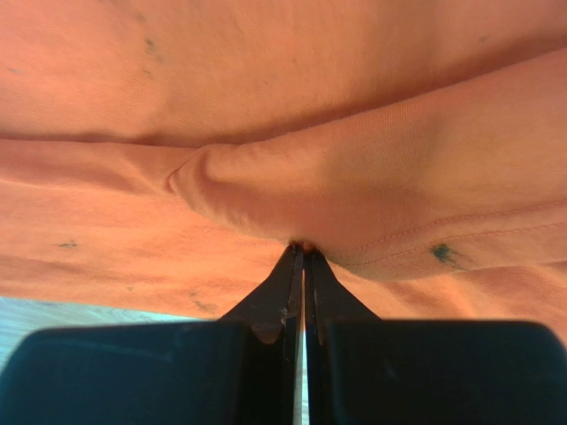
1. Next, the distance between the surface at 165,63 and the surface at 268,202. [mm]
About 58 mm apart.
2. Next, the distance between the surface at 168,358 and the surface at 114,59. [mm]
About 126 mm apart.
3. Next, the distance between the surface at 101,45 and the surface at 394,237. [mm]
About 118 mm apart.
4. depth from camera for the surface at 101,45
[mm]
The depth is 128 mm.
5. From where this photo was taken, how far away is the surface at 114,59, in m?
Depth: 0.131 m.
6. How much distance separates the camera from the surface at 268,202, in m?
Its depth is about 0.142 m.
